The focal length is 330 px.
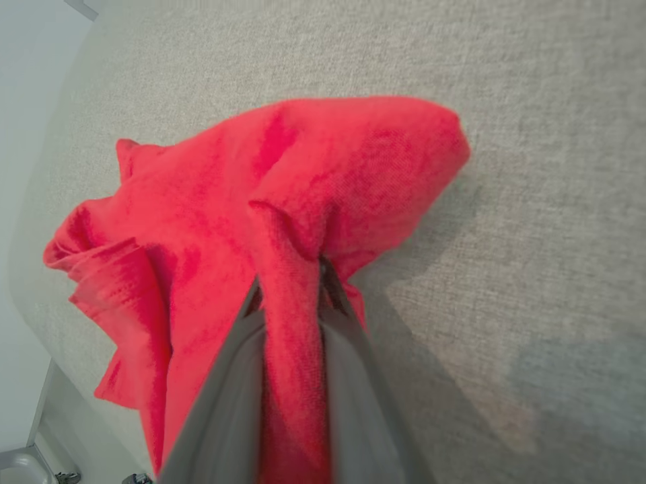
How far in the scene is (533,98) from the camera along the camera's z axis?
111 mm

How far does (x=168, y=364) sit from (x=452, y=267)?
0.372 ft

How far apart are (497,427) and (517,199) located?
6.7cm

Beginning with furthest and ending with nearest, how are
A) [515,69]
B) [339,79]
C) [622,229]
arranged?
[339,79], [515,69], [622,229]

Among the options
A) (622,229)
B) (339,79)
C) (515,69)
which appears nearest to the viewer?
(622,229)

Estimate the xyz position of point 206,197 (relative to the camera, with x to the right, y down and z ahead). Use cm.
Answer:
(-4.7, -1.8, 12.8)

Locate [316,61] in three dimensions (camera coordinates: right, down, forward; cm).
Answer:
(-0.3, -8.7, 15.8)

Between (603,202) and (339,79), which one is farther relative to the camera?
(339,79)

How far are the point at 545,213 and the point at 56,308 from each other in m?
0.364

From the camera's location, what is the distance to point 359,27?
0.150 metres

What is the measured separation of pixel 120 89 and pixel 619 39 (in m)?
0.325

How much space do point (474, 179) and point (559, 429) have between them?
0.074 metres

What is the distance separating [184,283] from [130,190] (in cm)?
6.5

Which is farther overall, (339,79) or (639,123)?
(339,79)

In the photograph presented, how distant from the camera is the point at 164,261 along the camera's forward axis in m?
0.134

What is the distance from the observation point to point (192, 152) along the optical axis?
0.428 ft

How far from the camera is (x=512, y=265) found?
0.345ft

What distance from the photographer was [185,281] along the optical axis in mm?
127

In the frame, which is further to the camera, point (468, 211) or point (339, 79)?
point (339, 79)

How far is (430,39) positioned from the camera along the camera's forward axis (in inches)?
5.19

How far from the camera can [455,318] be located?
110 mm

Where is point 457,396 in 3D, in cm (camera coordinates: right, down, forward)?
(4.1, 4.7, 10.6)

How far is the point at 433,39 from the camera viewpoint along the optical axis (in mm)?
131
